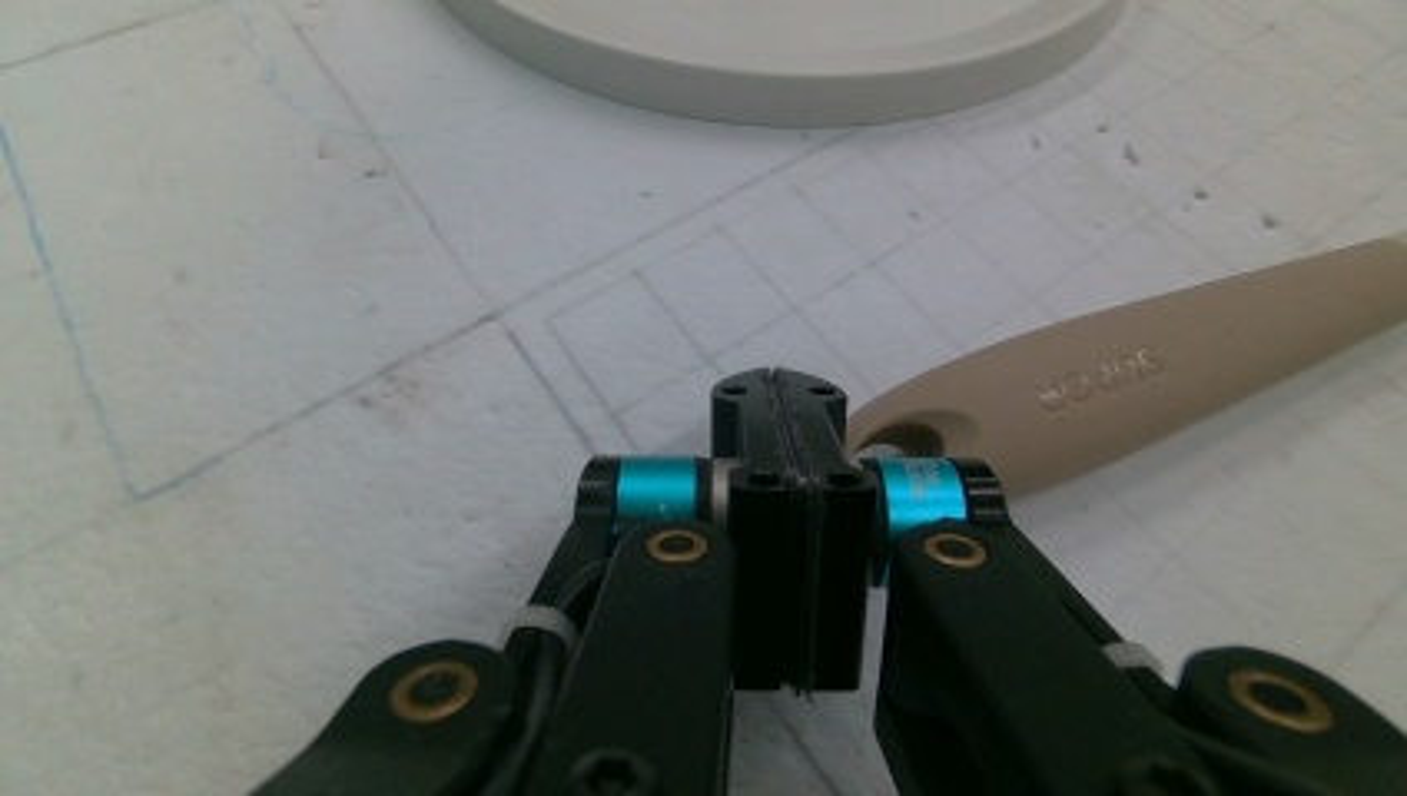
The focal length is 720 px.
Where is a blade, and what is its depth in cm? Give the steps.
Position in the image: (1046, 406)
Edges: (1117, 311), (1159, 437)
Apparent size = √((1159 - 1117)² + (437 - 311)²) = 133 px
True size ≈ 2.1 cm
Distance from the camera = focal length · true size / apparent size = 720 · 2.1 / 133 = 11.4 cm
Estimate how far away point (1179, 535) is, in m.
0.12
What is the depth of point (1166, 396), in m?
0.11
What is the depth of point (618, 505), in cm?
7.9
